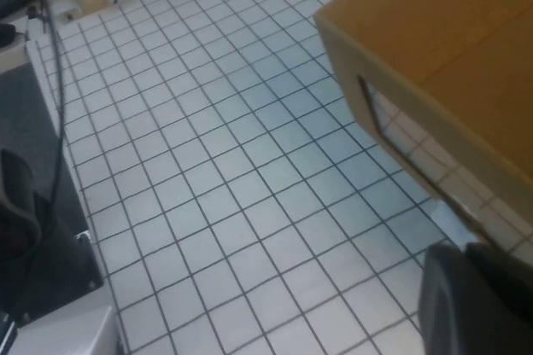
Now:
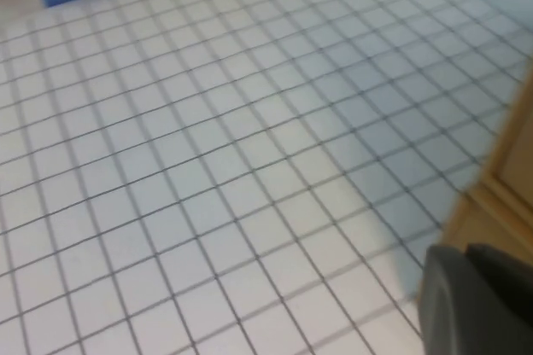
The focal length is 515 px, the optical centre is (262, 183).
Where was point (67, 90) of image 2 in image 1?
[208, 30]
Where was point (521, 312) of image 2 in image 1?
on the gripper
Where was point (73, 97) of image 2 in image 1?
[213, 34]
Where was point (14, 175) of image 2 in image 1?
[182, 85]
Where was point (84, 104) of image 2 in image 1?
[223, 37]
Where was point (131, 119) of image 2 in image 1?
[260, 44]
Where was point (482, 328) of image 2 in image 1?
on the gripper
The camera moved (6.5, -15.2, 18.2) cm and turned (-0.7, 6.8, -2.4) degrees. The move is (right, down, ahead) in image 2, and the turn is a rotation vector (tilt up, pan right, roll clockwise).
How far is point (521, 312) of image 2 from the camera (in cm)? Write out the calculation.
Match in image 1: it moves with the camera, so can't triangulate
Depth by eye ≈ 8.8 cm
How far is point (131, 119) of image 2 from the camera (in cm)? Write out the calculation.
Match in image 1: (260, 44)
Lens distortion: small
Without the rotation = (260, 44) rotated by (0.7, -6.8, 2.4) degrees = (205, 35)
Disparity in y = 35 - 119 = -84 px
Pixels from centre = 35 - 183 = -148 px
Depth = (focal length × move down - pixels from centre × move ahead) / disparity = (515 × (-15.2) - (-148) × 18.2) / (-84) = (-7828 - (-2693.6)) / (-84) = -5134.4 / (-84) = 61.1 cm
